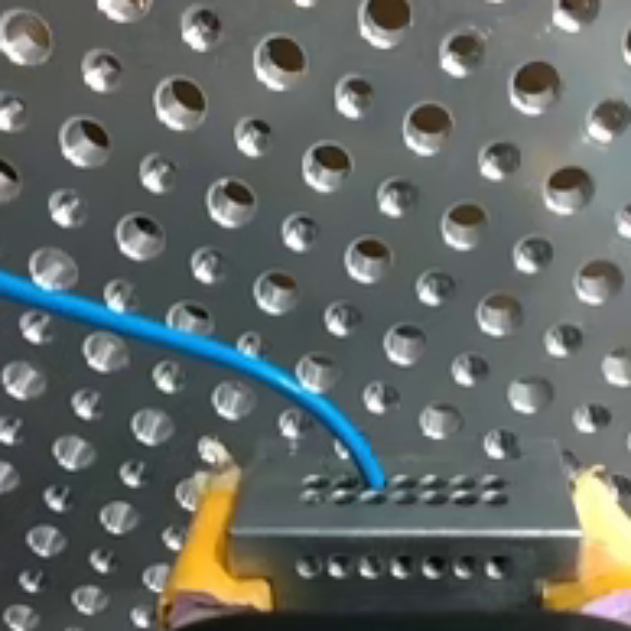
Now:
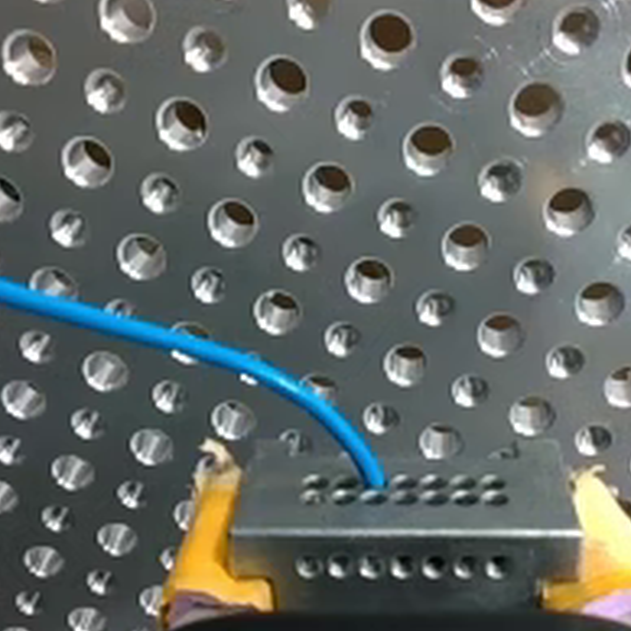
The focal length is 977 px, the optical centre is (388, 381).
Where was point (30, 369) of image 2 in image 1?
[31, 349]
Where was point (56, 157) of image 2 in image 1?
[54, 137]
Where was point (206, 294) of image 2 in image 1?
[205, 274]
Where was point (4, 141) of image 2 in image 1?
[1, 121]
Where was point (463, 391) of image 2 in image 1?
[462, 370]
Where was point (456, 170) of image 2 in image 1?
[456, 149]
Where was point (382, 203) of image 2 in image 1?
[381, 182]
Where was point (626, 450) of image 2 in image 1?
[624, 428]
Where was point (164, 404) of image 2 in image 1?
[164, 385]
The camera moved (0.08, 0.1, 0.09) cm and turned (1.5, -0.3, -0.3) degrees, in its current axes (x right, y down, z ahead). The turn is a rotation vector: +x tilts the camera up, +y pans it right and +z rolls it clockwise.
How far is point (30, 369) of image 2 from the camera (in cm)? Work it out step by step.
In image 1: (31, 349)
Lens distortion: small
With the camera's turn undone = (31, 349) rotated by (-1.5, 0.3, 0.3) degrees = (37, 373)
Disparity in x = 37 − 30 = 7 px, too small to triangulate
Depth by eye ≈ 20.5 cm
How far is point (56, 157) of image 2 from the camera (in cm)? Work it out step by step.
In image 1: (54, 137)
Lens distortion: small
With the camera's turn undone = (54, 137) rotated by (-1.5, 0.3, 0.3) degrees = (63, 163)
Disparity in x = 63 − 56 = 7 px, too small to triangulate
Depth by eye ≈ 18.2 cm
